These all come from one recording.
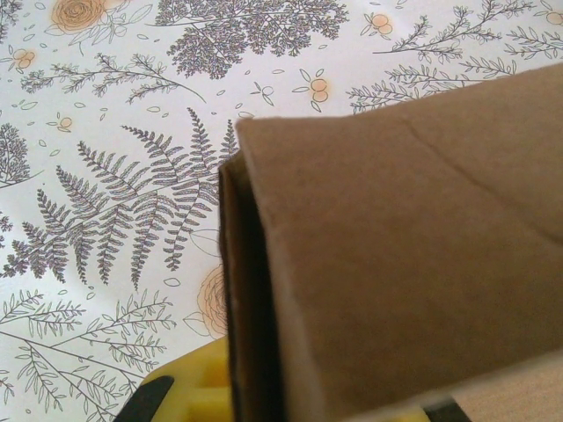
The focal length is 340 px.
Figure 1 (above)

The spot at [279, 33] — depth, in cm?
approximately 22.4cm
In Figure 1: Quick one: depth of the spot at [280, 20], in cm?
approximately 22.7cm
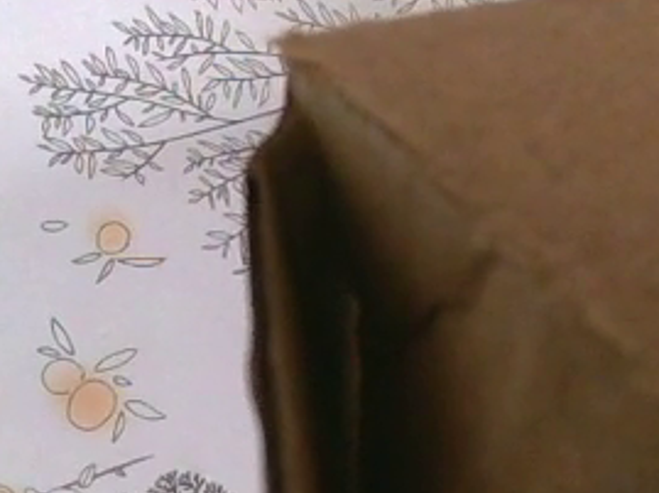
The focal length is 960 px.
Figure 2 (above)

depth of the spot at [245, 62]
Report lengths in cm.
approximately 26.6cm
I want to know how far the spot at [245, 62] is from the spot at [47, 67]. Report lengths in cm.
approximately 5.2cm
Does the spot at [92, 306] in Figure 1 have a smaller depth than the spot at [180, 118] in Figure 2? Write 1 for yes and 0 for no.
1
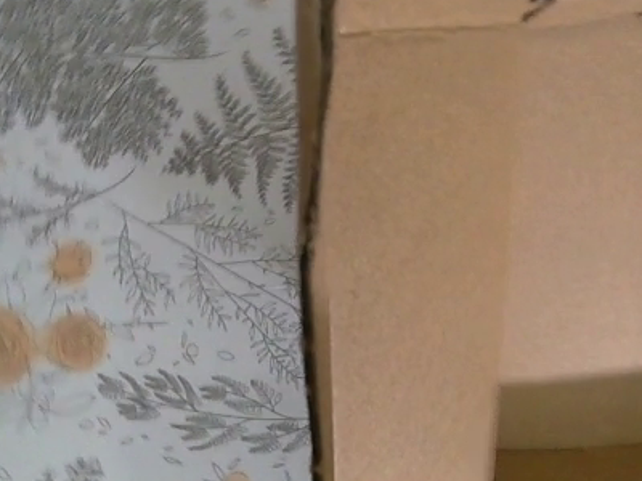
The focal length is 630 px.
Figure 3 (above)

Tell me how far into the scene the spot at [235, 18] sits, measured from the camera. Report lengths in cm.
approximately 32.2cm
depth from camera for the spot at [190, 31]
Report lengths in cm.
approximately 32.1cm
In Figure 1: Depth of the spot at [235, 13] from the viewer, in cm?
approximately 23.2cm
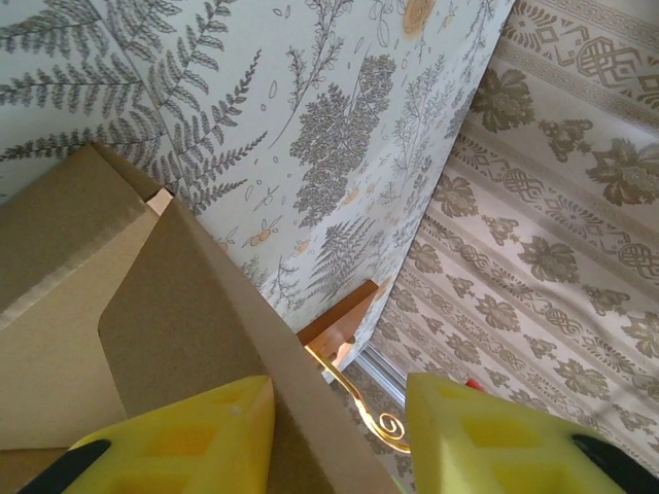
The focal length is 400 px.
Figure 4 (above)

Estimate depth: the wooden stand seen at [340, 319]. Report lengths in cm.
approximately 49.9cm
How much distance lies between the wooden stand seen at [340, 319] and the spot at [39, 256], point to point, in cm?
approximately 40.2cm
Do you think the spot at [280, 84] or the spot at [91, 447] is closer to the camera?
the spot at [91, 447]
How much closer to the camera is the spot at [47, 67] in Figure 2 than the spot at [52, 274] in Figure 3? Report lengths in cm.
5.9cm
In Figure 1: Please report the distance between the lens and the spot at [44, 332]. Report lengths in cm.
approximately 18.4cm
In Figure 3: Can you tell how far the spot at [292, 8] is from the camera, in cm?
approximately 32.1cm
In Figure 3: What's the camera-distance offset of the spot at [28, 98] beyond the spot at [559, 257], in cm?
approximately 5.9cm
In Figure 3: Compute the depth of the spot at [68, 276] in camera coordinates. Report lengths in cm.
approximately 30.5cm
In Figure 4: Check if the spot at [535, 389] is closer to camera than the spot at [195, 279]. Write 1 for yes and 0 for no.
0
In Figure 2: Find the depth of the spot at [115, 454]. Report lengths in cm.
approximately 24.1cm
